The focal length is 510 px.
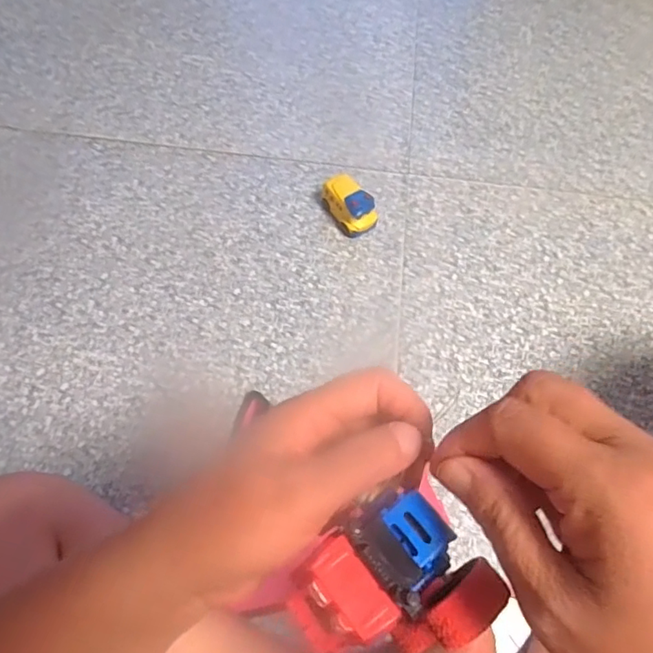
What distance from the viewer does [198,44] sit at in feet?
3.256

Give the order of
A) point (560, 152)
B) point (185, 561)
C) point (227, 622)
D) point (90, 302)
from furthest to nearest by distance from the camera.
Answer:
point (560, 152)
point (90, 302)
point (227, 622)
point (185, 561)

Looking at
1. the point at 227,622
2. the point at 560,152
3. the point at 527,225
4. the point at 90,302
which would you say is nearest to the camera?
the point at 227,622

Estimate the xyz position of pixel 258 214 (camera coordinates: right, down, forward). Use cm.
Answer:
(-10.6, -17.5, 80.4)

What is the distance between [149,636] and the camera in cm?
22.5

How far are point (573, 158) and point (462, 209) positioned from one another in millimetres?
246

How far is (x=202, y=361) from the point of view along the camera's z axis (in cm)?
68.9

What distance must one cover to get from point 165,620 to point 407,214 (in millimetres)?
697

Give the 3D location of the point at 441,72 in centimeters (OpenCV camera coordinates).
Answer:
(22.0, -48.7, 98.2)

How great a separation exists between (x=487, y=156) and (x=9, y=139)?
81.7 centimetres

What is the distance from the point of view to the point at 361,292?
0.748 meters

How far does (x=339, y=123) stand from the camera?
2.992ft

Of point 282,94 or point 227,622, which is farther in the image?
point 282,94

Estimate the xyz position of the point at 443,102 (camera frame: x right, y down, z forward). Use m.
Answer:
(0.216, -0.411, 0.942)

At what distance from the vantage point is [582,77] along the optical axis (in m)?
0.990

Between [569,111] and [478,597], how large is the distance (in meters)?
0.976

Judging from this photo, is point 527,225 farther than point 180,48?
No

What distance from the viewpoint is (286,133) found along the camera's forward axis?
2.930ft

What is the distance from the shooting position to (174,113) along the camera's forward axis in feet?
2.970

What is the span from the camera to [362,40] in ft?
3.347

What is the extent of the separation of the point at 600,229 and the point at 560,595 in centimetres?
79.5

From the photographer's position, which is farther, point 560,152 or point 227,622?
point 560,152

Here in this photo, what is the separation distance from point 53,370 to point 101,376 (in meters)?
0.064
